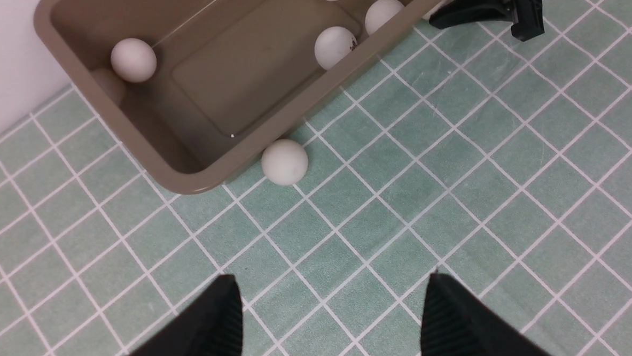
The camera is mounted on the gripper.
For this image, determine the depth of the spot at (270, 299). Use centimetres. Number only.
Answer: 38.7
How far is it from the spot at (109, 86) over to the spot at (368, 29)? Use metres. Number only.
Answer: 0.231
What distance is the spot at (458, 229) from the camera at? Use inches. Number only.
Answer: 15.8
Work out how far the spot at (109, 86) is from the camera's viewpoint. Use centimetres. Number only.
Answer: 39.2
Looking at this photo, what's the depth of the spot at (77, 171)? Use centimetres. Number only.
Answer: 44.1
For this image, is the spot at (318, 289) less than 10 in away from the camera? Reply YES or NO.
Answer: NO
